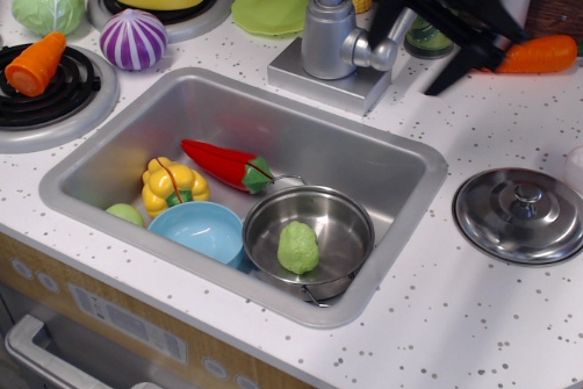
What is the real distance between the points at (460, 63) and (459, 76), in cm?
0.9
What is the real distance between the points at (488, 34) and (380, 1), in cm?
6.9
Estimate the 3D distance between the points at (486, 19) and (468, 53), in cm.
2.3
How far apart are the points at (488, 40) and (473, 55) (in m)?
0.01
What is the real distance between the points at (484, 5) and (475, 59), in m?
0.03
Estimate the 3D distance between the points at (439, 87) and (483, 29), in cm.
4.5
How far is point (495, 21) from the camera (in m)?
0.42
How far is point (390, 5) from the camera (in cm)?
43.4
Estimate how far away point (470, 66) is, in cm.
43.2
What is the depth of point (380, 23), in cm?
44.5
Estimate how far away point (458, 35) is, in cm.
43.4
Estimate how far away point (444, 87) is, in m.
0.45
